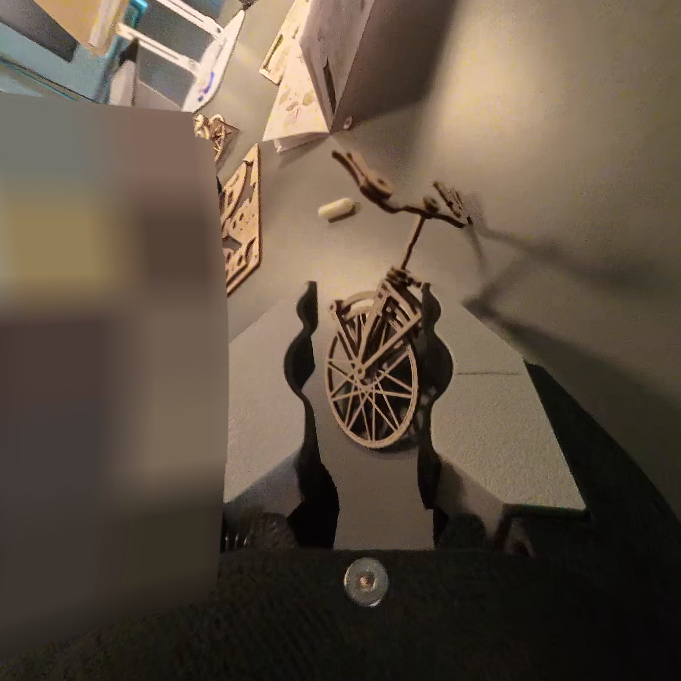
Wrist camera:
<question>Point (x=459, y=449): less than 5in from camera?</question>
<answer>yes</answer>
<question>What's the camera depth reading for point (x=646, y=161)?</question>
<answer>about 4.6in</answer>
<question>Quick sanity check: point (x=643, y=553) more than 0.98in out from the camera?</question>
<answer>yes</answer>
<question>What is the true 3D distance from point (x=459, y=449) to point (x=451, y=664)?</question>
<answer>about 1.3in</answer>
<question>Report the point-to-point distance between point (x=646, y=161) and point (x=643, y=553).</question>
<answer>about 5.0in</answer>
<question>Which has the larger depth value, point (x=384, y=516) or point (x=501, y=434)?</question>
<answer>point (x=384, y=516)</answer>
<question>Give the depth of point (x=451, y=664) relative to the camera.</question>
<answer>about 1.7in</answer>
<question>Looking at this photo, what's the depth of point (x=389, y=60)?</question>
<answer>about 10.0in</answer>
